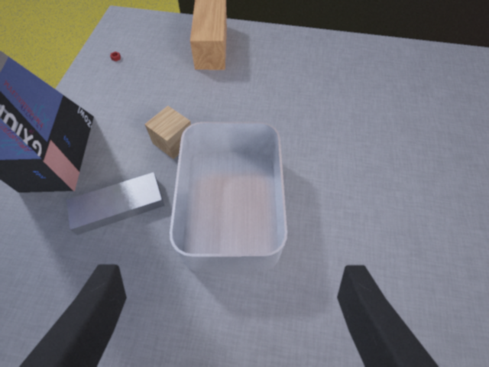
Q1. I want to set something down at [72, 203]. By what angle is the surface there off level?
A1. 0°

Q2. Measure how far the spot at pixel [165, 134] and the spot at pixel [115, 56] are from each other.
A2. 14.6cm

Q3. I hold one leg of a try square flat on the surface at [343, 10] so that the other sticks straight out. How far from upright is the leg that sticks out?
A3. 90°

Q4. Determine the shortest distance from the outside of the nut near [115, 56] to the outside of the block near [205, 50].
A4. 8.3cm

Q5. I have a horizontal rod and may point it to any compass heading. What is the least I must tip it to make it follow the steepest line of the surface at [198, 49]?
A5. 90°

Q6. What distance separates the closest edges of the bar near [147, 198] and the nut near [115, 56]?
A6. 16.3cm

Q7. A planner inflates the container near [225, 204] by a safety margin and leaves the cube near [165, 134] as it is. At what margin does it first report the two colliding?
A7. 1.2cm

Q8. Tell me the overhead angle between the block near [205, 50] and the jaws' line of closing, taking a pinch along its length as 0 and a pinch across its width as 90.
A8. 90°

